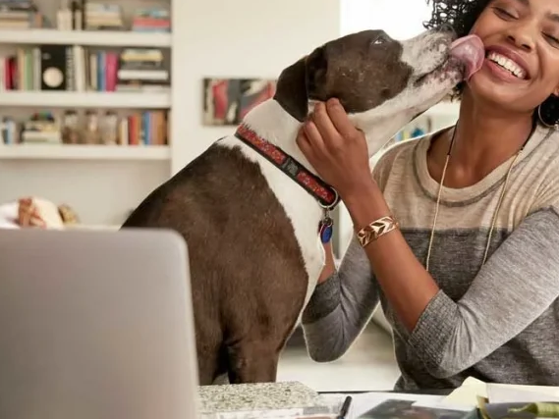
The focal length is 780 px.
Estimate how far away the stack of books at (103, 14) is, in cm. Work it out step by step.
Endpoints: (83, 16), (123, 16)
Real span ~ 29.5 cm
Span in pixels = 123 - 83 = 40 px
Distance = focal length * real span / span in pixels = 780 * 29.5 / 40 = 575.2 cm
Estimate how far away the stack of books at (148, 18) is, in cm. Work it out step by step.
Endpoints: (131, 20), (171, 20)
Real span ~ 30.0 cm
Span in pixels = 171 - 131 = 40 px
Distance = focal length * real span / span in pixels = 780 * 30.0 / 40 = 585.0 cm
